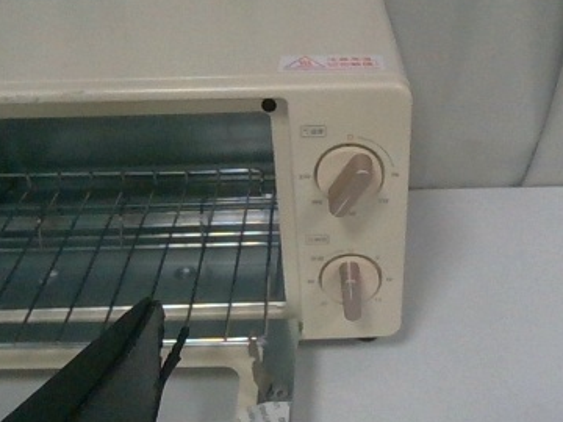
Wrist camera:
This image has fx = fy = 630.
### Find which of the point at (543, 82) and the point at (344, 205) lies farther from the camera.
The point at (543, 82).

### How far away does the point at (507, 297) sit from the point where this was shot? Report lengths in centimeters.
46 cm.

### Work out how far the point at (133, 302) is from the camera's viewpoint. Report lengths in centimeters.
45 cm.

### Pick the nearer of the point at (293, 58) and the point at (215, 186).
The point at (293, 58).

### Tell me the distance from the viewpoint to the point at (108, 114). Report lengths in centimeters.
32 cm.

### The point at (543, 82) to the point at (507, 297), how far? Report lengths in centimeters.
18 cm.

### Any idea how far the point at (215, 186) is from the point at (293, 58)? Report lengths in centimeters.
21 cm.

